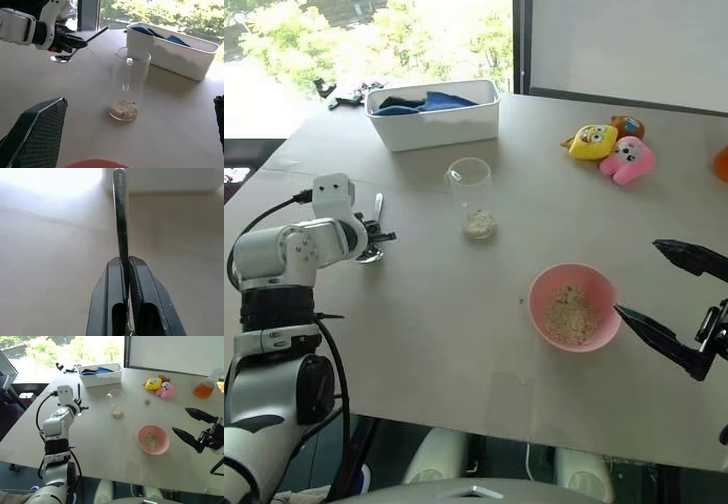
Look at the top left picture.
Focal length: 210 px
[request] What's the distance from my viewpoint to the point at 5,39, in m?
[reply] 0.391 m
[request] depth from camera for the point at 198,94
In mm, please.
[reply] 515 mm
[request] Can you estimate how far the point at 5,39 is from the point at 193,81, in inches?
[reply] 18.1 in
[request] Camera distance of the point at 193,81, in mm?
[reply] 572 mm
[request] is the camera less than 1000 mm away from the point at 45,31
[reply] yes
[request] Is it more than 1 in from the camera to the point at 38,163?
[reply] yes
